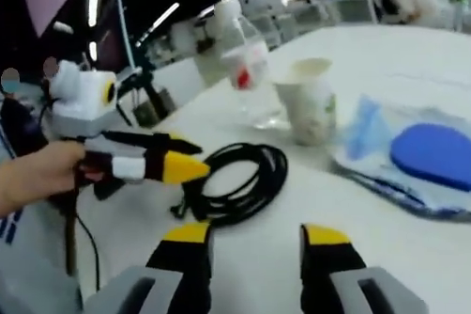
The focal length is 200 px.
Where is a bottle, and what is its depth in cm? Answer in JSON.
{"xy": [242, 48], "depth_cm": 21.4}
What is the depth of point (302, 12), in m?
2.333
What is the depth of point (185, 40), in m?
4.623
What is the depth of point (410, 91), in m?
0.226
